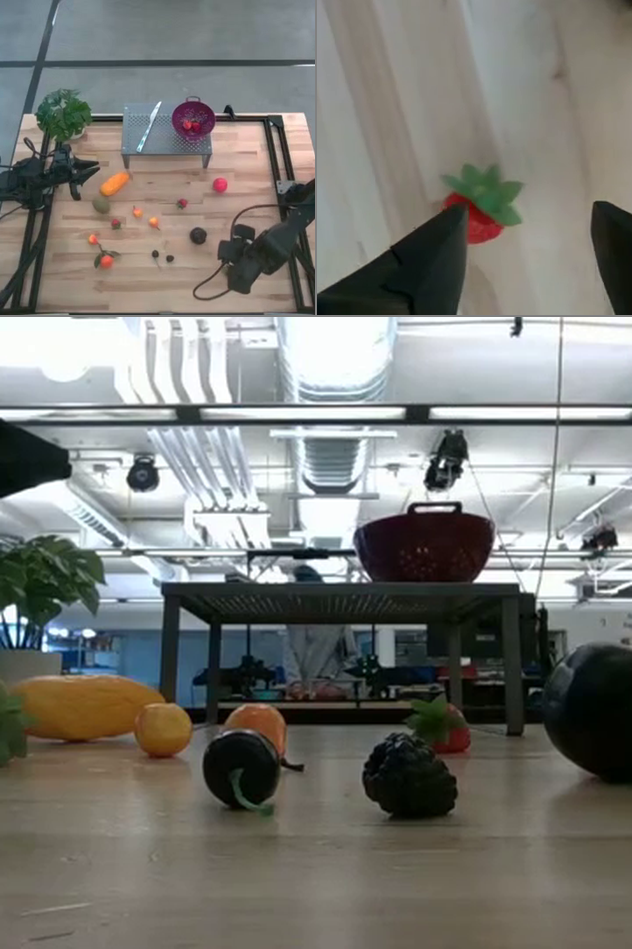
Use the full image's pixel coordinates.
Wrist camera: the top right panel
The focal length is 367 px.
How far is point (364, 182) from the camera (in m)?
0.207
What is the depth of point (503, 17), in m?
0.191
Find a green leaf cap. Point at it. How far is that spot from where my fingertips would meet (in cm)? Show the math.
Where the fingertips would meet: pixel (537, 222), depth ≈ 10.9 cm
Green leaf cap: pixel (482, 209), depth ≈ 19.7 cm
Ahead = object depth - fingertip depth = 19.7 - 10.9 = 8.8 cm
Right of the fingertips ≈ -2.1 cm
Down from the fingertips ≈ 0.8 cm
Distance = √(ahead² + right² + down²) = √(8.8² + (-2.1)² + 0.8²) = 9.1 cm
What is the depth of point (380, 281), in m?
0.062
